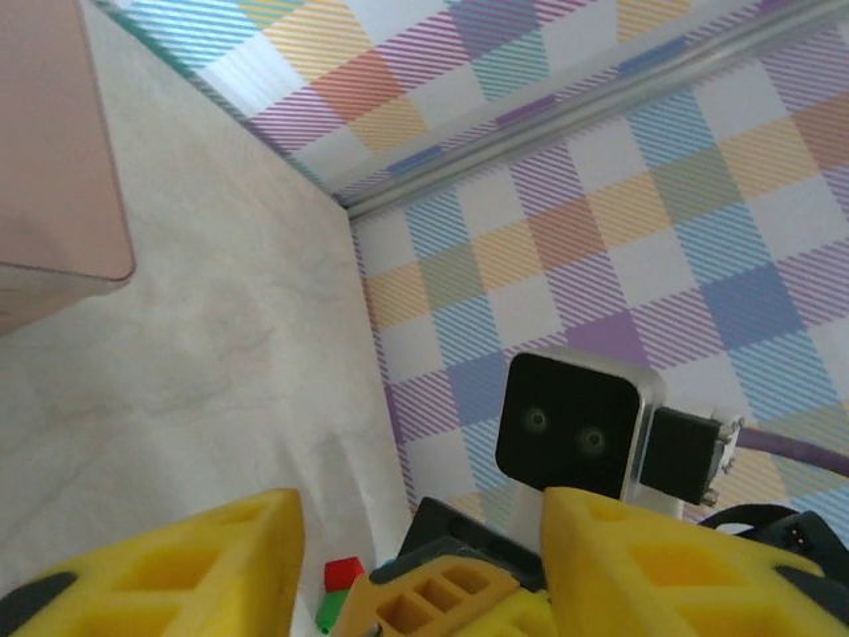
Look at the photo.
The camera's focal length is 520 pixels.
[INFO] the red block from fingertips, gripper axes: 6.7 centimeters left, 32.5 centimeters down and 24.4 centimeters forward
